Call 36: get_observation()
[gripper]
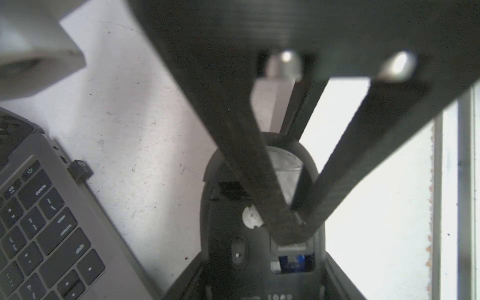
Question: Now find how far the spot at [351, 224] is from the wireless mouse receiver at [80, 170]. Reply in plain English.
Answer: The distance of the wireless mouse receiver at [80, 170] from the spot at [351, 224] is about 0.202 m.

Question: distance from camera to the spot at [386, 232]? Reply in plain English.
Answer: The range from the camera to the spot at [386, 232] is 0.109 m.

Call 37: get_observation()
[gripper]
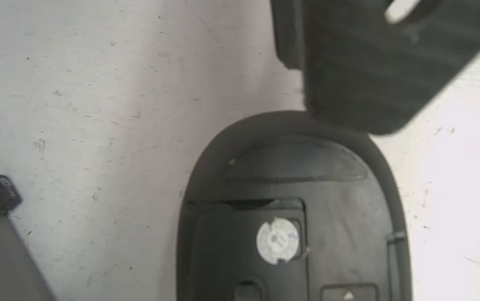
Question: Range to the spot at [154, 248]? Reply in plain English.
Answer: Along the camera's viewing axis, the spot at [154, 248] is 0.140 m out.

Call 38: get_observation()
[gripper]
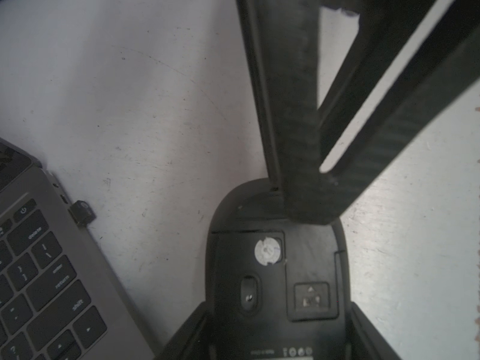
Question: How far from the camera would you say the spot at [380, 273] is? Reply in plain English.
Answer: By my estimate, the spot at [380, 273] is 0.111 m from the camera.

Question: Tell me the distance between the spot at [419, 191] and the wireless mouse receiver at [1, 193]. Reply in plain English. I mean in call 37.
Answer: The real-world distance between the spot at [419, 191] and the wireless mouse receiver at [1, 193] is approximately 0.177 m.

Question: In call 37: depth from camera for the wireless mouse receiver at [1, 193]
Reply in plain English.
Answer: The wireless mouse receiver at [1, 193] appears at a camera distance of 0.151 m.

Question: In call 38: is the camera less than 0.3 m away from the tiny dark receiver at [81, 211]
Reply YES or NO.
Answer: YES

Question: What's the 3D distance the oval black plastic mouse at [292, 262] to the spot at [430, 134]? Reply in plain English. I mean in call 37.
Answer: The Euclidean distance from the oval black plastic mouse at [292, 262] to the spot at [430, 134] measures 0.084 m.

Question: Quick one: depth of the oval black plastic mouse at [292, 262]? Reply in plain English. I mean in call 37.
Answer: Along the camera's viewing axis, the oval black plastic mouse at [292, 262] is 0.087 m out.

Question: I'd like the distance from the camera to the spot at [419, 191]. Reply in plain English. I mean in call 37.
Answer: The distance from the camera to the spot at [419, 191] is 0.126 m.

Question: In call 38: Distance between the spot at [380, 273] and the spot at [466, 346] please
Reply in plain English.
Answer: The spot at [466, 346] lies at a distance from the spot at [380, 273] of about 0.055 m.

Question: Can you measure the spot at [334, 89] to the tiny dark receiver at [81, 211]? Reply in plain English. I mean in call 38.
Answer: The distance from the spot at [334, 89] to the tiny dark receiver at [81, 211] is 0.167 m.

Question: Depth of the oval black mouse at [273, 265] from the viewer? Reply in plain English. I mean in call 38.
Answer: The distance from the camera to the oval black mouse at [273, 265] is 0.084 m.

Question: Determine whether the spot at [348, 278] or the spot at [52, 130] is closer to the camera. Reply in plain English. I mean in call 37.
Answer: Between the spot at [348, 278] and the spot at [52, 130], the one more in the foreground is the spot at [348, 278].

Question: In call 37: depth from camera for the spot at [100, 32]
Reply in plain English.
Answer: The spot at [100, 32] appears at a camera distance of 0.163 m.

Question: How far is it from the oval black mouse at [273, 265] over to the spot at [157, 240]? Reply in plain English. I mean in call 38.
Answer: The oval black mouse at [273, 265] and the spot at [157, 240] are 0.087 m apart.

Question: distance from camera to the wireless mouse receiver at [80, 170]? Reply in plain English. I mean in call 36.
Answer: The wireless mouse receiver at [80, 170] is at a depth of 0.129 m.

